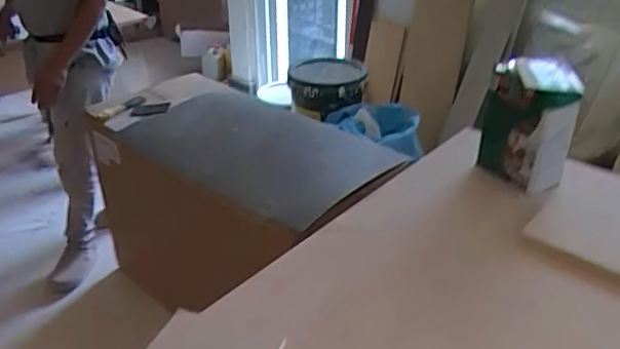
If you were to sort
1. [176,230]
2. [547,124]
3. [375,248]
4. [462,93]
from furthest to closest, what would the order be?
[462,93], [176,230], [547,124], [375,248]

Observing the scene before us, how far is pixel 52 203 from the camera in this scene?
101.56 inches

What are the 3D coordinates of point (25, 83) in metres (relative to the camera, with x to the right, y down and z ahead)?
(-1.021, -0.326, 2.094)

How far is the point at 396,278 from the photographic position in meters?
0.959

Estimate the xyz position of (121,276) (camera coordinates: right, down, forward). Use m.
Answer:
(-0.676, 0.366, 2.096)

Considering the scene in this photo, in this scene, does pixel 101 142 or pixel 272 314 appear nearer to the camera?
pixel 272 314

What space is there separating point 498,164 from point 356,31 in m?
1.742

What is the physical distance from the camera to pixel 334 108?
2070 millimetres

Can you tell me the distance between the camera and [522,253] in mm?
1016

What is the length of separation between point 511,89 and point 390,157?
495 mm

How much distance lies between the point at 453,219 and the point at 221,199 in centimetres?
67.9

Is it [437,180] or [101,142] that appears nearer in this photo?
[437,180]

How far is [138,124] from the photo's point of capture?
1.871 m

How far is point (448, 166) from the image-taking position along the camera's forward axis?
119.7cm

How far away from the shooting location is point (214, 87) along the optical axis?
79.12 inches

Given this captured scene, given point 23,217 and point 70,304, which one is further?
point 23,217

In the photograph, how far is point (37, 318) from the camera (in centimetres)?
219.3

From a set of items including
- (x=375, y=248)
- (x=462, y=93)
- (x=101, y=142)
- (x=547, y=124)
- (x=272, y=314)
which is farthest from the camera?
(x=462, y=93)

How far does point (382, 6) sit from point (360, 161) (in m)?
1.401

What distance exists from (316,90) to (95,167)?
2.811 ft

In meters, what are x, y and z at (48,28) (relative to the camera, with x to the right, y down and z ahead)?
(-0.866, -0.485, 1.936)

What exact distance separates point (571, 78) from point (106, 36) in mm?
1540

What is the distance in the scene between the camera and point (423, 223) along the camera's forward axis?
106.3cm
